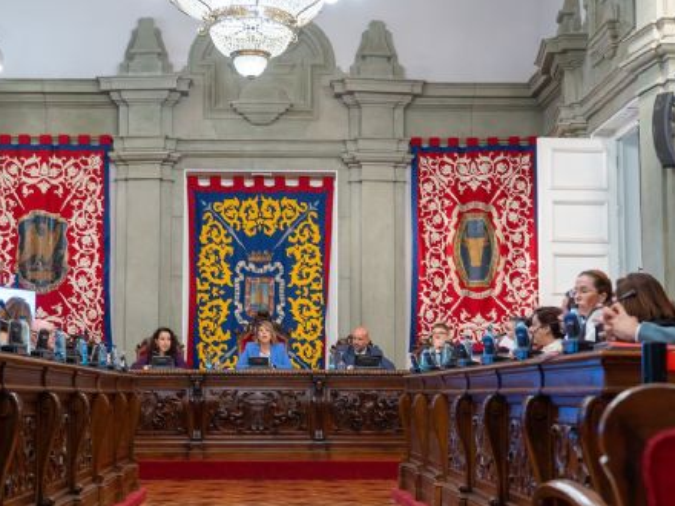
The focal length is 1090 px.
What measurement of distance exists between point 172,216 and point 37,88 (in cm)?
199

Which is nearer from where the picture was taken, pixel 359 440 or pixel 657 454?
pixel 657 454

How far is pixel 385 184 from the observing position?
454 inches

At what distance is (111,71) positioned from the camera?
11.6m

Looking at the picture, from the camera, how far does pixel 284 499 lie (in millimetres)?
7182

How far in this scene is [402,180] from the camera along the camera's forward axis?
11.6m

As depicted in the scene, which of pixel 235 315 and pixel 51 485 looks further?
pixel 235 315

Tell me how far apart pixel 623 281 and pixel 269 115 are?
7.62 meters

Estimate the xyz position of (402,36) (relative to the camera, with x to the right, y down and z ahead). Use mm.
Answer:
(702, -2345, 11875)

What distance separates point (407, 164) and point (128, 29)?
334 cm

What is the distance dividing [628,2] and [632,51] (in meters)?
0.90

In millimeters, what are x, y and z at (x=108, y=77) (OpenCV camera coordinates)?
(-2407, -1844, 11388)

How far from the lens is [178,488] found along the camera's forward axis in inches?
313

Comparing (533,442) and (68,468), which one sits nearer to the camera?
(533,442)

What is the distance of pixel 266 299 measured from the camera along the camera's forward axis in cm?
1142

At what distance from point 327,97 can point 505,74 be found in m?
1.96

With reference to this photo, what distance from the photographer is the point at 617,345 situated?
326 cm

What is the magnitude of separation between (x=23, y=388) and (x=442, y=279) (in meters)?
7.69

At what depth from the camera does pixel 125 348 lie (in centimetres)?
1109

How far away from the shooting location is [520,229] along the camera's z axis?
1162 centimetres

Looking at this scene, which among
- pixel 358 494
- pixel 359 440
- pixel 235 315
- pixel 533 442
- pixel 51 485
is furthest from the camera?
pixel 235 315

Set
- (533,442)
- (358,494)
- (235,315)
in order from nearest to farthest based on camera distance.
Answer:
(533,442)
(358,494)
(235,315)

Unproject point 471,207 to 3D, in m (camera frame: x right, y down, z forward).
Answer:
(1.42, -0.48, 11.61)
